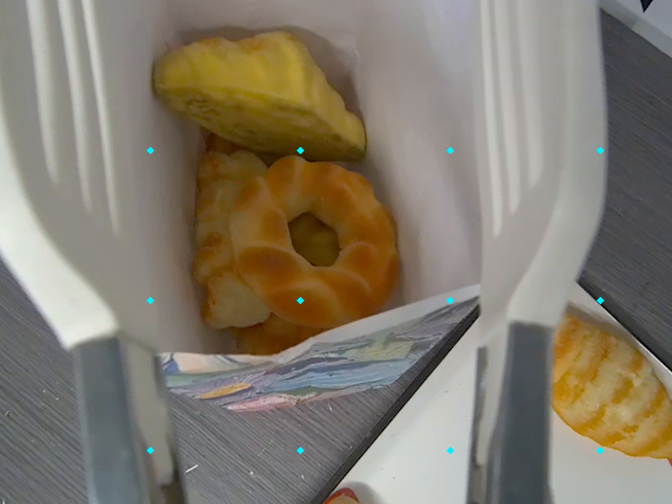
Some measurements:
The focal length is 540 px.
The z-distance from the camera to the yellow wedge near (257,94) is 28.8 cm.
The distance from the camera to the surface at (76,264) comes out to 6.7 cm.
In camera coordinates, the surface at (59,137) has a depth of 7.5 cm.
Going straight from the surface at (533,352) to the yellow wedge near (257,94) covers 24.8 cm.
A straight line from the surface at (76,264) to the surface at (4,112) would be 1.9 cm long.
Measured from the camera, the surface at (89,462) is 6.3 cm away.
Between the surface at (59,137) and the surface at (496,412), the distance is 6.6 cm.
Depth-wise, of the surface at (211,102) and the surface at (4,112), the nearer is the surface at (4,112).
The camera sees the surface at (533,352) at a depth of 6.5 cm.
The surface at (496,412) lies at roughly 6.4 cm from the camera.
